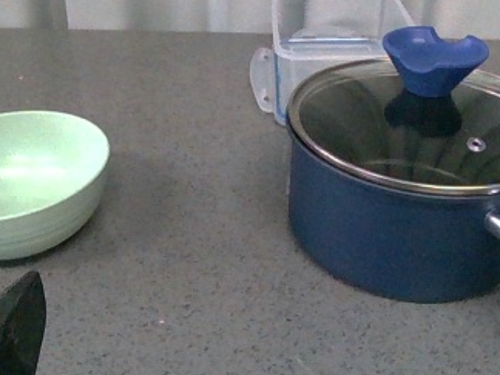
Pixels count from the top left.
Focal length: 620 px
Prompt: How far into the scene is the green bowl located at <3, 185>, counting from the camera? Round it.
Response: It's roughly 18 inches from the lens.

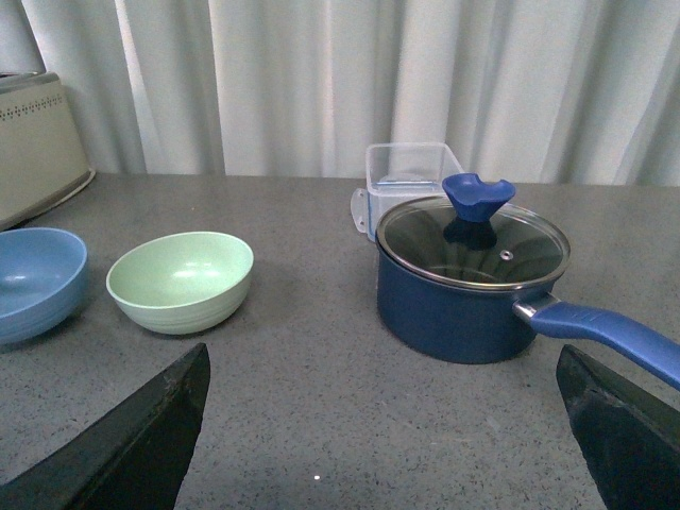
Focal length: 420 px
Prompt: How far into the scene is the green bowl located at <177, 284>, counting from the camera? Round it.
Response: It's roughly 18 inches from the lens.

